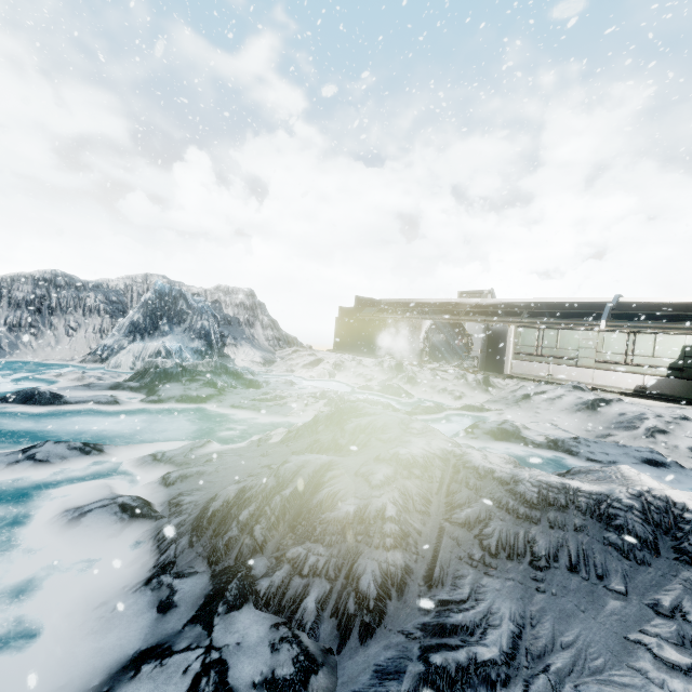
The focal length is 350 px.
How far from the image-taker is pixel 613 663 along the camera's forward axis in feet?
7.64

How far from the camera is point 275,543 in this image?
12.4 feet

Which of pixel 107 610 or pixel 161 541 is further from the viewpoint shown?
pixel 161 541

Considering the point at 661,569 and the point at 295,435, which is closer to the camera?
the point at 661,569

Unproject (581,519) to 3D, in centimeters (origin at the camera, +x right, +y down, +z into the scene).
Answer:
(229, 169, 337)

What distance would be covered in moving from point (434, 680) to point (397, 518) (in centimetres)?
135

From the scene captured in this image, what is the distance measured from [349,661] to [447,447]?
9.44ft

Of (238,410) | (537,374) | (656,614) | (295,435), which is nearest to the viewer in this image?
(656,614)

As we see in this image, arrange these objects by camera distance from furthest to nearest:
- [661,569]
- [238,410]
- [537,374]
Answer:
[537,374], [238,410], [661,569]

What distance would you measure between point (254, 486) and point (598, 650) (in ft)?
12.0

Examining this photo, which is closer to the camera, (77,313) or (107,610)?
(107,610)

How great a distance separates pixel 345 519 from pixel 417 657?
1278mm

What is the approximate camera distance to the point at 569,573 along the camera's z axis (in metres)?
2.97

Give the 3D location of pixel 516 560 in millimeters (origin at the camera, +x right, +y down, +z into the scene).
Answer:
(1545, 1947, 3139)

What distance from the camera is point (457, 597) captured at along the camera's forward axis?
292 centimetres

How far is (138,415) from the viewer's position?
1051 cm

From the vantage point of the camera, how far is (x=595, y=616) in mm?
2635

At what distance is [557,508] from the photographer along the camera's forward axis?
11.5 feet

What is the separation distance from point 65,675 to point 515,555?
3.99 meters

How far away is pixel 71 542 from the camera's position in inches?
175

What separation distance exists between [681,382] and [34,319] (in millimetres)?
32218

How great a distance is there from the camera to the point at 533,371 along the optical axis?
1783 cm

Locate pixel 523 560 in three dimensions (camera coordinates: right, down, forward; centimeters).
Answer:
(161, 194, 313)
